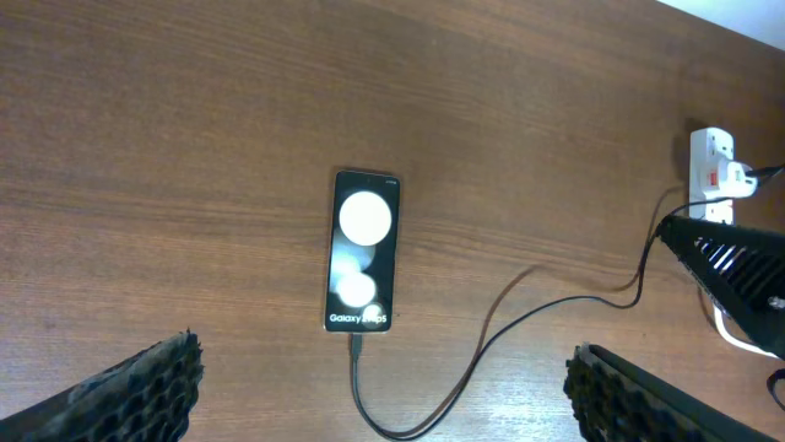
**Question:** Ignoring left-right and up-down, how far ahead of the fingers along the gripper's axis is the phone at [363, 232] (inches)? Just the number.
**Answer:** 11.8

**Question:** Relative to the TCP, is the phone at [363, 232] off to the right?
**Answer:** No.

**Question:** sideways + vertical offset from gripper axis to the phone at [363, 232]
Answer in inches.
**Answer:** left by 1.2; down by 4.8

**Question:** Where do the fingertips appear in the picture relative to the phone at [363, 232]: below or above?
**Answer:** Below.

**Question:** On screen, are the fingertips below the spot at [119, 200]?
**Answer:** Yes.

